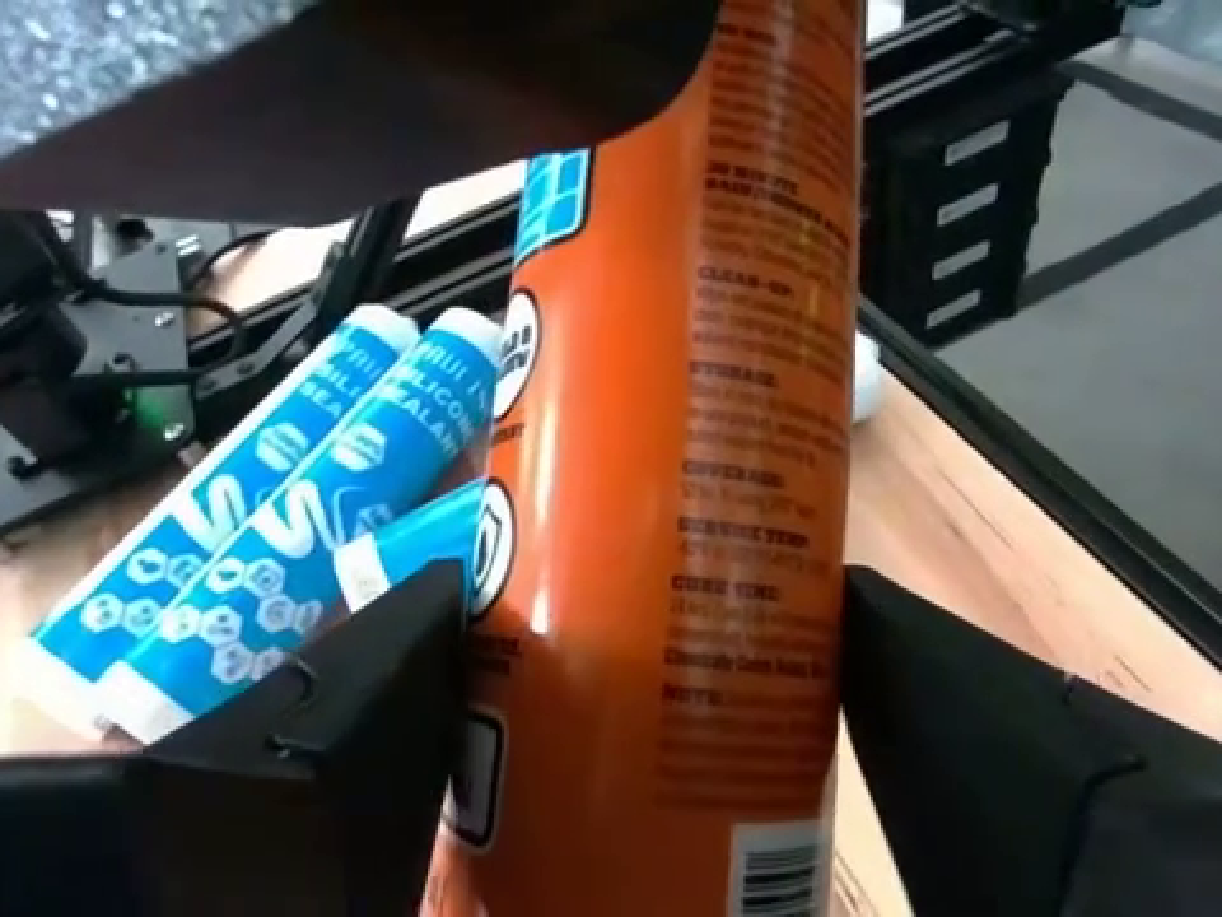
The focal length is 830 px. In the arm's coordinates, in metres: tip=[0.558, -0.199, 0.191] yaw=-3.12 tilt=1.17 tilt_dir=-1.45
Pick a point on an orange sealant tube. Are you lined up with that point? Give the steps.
Orange sealant tube: at (693, 434)
Going straight down, the gripper lands at: (672, 609)
Gap right in the picture ≈ 0.008 m
Gap up in the picture ≈ 0.000 m
Picture right, in the arm's axes = (cos(yaw), sin(yaw)) = (cos(-3.12), sin(-3.12)) = (-1.000, -0.022)
Picture up, in the arm's axes = (-sin(yaw), cos(yaw)) = (0.022, -1.000)
Move = gap right × picture right + gap up × picture up = 0.008 × (-1.000, -0.022) + 0.000 × (0.022, -1.000) = (-0.008, 0.000) m
Target = tip + move = (0.558, -0.199) + (-0.008, 0.000) = (0.550, -0.199) m
Length of the move = √((-0.008)² + 0.000²) = 0.008 m
Lined up (within 0.02 m)? 0.008 < 0.02, so yes
